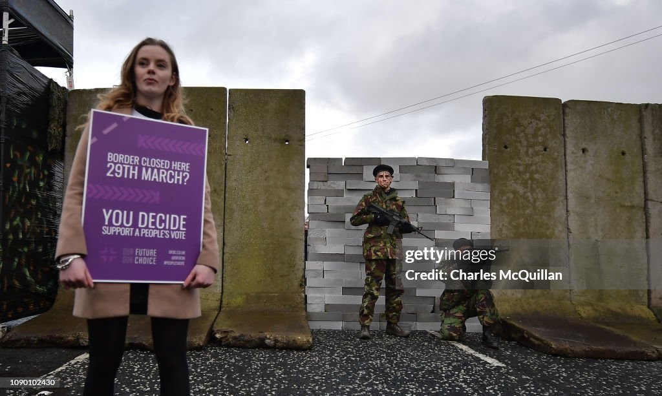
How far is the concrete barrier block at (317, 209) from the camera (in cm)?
493.0
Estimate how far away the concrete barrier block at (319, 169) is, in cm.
498.8
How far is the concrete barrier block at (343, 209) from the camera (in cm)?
496.1
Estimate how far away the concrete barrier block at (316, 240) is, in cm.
489.1
